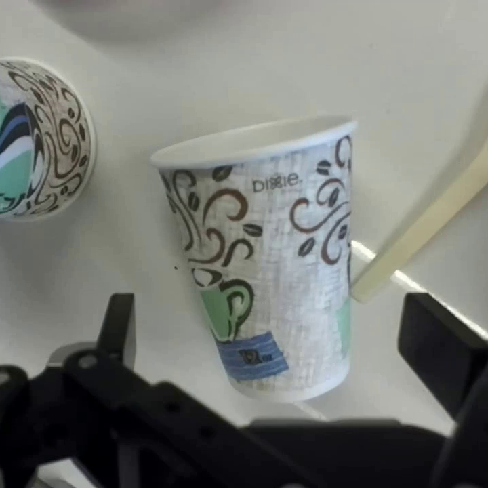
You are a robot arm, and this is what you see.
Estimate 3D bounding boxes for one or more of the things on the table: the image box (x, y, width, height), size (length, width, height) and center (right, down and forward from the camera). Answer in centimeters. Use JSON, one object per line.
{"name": "patterned paper cup", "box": [151, 116, 205, 285], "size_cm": [11.9, 7.5, 8.1], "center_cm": [1.0, 0.6, 22.9]}

